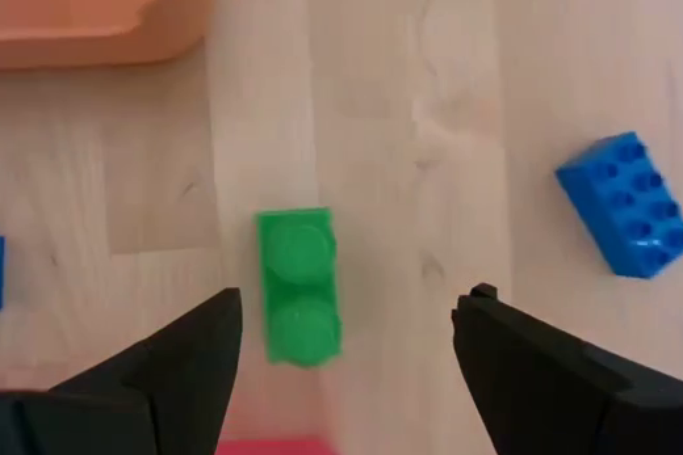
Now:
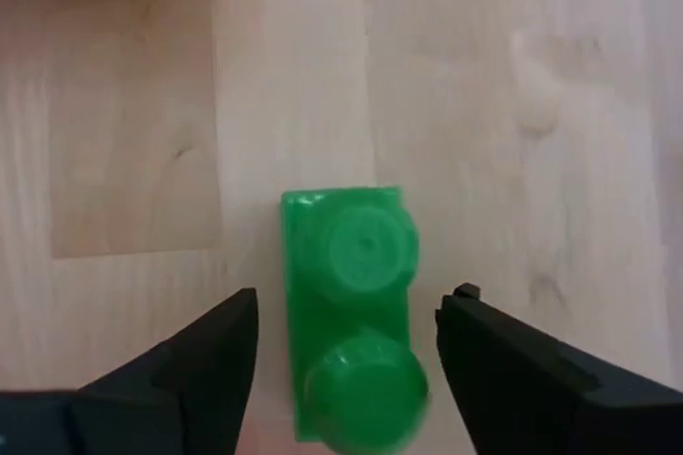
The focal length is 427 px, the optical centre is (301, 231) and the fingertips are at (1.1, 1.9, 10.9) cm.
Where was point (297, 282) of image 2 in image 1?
[266, 269]
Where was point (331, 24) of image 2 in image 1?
[288, 93]
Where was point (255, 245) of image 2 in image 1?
[241, 245]
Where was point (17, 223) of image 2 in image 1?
[87, 233]
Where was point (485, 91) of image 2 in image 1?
[393, 138]
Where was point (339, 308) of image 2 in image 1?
[290, 283]
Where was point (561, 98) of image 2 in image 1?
[445, 142]
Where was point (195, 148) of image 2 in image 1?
[199, 182]
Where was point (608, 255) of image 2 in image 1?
[475, 247]
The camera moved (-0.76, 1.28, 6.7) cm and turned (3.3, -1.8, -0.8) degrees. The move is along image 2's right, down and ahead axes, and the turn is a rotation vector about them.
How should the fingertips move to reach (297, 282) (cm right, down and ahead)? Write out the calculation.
Match in image 1: (266, 269)
Lens distortion: small
Without the rotation = (266, 269) rotated by (-3.3, 1.8, 0.8) degrees = (279, 293)
Shift in x = 279 - 297 = -18 px
Pixels from centre = 279 - 301 = -22 px
Depth = (focal length · move right - pixels from centre · move ahead) / shift = (427 · (-0.76) - (-22) · 6.7) / (-18) = (-324.52 - (-147.4)) / (-18) = -177.12 / (-18) = 9.8 cm
Right of the camera = (x - centre x) · depth / focal length = (297 - 301) · 9.8 / 427 = -0.1 cm
Down from the camera = (y - centre y) · depth / focal length = (282 - 231) · 9.8 / 427 = 1.2 cm
From the fingertips = (right, down, depth) - fingertips = (-0.1, 1.2, 9.8) - (1.1, 1.9, 10.9) = (-1.2, -0.7, -1.1) cm
Between the fingers? yes
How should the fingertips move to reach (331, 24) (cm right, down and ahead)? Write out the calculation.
Match in image 1: (288, 93)
Lens distortion: small
Without the rotation = (288, 93) rotated by (-3.3, 1.8, 0.8) degrees = (303, 120)
Shift in y = 120 - 24 = 96 px
Pixels from centre = 120 - 231 = -111 px
Depth = (focal length · move down - pixels from centre · move ahead) / shift = (427 · 1.28 - (-111) · 6.7) / 96 = (546.56 - (-743.7)) / 96 = 1290.26 / 96 = 13.4 cm
Right of the camera = (x - centre x) · depth / focal length = (331 - 301) · 13.4 / 427 = 0.9 cm
Down from the camera = (y - centre y) · depth / focal length = (24 - 231) · 13.4 / 427 = -6.5 cm
From the fingertips = (right, down, depth) - fingertips = (0.9, -6.5, 13.4) - (1.1, 1.9, 10.9) = (-0.2, -8.4, 2.5) cm
Between the fingers? no
